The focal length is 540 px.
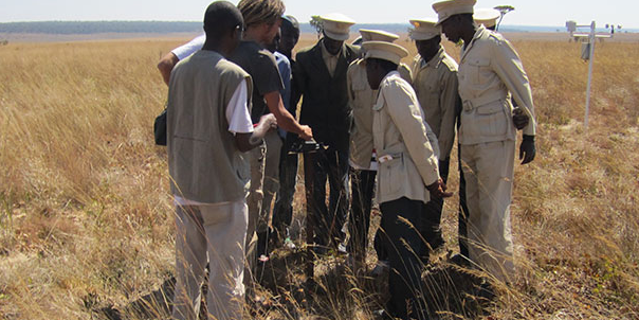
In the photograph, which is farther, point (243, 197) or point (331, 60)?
point (331, 60)

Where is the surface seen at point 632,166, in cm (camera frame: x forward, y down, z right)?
(647, 8, 379)

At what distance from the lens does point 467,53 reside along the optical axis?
11.9ft

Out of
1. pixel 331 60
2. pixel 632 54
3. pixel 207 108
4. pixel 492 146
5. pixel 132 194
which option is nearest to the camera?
pixel 207 108

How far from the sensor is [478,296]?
359cm

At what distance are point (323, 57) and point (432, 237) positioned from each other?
1.70 m

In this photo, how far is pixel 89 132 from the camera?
7262mm

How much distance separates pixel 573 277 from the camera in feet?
12.3

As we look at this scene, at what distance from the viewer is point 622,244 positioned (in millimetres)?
4000

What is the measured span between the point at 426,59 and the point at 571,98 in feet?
28.5

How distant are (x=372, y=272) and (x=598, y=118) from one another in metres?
7.69

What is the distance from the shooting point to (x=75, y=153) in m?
6.41

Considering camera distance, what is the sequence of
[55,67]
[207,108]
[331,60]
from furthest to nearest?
[55,67], [331,60], [207,108]

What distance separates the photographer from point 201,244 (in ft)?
10.1

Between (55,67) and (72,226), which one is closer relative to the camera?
(72,226)

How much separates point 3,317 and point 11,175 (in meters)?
2.94

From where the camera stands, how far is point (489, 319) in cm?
334

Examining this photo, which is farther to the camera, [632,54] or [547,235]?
[632,54]

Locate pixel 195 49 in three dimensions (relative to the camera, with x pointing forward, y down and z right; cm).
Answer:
(340, -68, -77)

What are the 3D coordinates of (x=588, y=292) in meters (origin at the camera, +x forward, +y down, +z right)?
(3.58, 0.90, 1.83)

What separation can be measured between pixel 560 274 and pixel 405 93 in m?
1.88

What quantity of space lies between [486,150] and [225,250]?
1.85 metres

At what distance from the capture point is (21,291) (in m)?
3.34
